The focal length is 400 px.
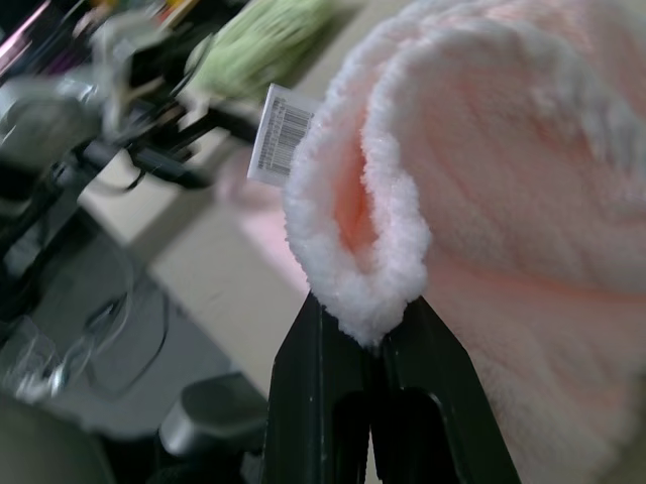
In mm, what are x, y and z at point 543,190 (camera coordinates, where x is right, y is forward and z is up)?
(58, 102, 13)

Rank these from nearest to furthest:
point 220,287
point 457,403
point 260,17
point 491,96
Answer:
point 457,403, point 491,96, point 220,287, point 260,17

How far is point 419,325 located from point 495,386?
0.104ft

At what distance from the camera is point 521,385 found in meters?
0.085

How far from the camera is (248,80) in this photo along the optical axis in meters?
0.404

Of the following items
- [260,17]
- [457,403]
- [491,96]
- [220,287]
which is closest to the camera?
[457,403]

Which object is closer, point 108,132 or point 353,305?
point 353,305

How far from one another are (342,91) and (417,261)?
0.038m

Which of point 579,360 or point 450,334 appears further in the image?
point 579,360

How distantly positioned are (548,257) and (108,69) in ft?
1.094

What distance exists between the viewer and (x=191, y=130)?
0.359 m

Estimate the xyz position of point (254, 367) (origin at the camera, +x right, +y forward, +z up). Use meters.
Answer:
(-0.041, 0.256, -0.083)

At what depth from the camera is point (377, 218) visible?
2.76 inches

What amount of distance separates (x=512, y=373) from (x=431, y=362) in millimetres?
36

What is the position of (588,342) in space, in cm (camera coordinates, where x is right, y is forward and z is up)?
(6.8, 9.9, -2.6)

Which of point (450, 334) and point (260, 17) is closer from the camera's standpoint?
point (450, 334)

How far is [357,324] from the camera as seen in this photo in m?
0.064

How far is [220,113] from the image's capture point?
378 millimetres

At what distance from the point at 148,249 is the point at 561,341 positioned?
1.263ft

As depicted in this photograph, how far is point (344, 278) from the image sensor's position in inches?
2.56

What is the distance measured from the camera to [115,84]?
0.312 m

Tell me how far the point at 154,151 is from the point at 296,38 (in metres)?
0.192

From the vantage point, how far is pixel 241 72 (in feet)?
1.315
